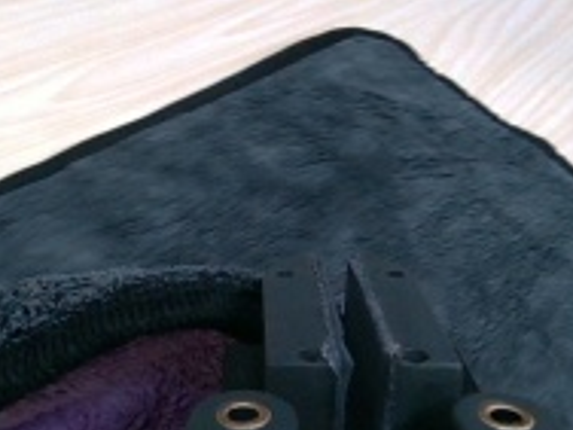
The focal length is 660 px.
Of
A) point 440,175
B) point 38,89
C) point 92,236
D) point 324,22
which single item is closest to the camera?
point 92,236

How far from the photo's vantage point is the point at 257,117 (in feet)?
0.947

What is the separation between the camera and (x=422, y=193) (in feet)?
0.931

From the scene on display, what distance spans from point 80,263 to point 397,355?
157mm

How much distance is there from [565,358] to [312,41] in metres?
0.195

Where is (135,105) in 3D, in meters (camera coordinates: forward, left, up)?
(0.280, 0.063, 0.046)

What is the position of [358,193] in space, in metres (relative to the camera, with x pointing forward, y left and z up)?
(0.272, -0.029, 0.008)

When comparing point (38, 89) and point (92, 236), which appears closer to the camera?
point (92, 236)

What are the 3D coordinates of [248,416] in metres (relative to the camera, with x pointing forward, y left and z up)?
(0.071, 0.004, -0.022)

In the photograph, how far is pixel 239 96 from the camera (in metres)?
0.297

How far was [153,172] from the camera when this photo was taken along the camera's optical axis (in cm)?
25.0

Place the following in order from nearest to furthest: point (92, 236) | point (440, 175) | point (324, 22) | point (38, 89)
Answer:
point (92, 236), point (38, 89), point (440, 175), point (324, 22)

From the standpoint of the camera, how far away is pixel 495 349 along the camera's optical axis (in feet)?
0.773

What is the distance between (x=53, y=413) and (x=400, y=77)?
24.9 centimetres

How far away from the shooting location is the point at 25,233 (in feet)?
0.706

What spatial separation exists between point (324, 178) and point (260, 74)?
0.229ft

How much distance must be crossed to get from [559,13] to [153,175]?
1.155ft

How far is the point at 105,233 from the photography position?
0.735 feet

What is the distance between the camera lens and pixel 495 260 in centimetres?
26.8

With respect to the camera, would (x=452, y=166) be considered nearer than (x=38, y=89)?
No

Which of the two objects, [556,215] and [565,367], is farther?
[556,215]

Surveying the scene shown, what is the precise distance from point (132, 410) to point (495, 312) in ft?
0.481

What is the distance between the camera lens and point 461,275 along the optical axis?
0.256 m
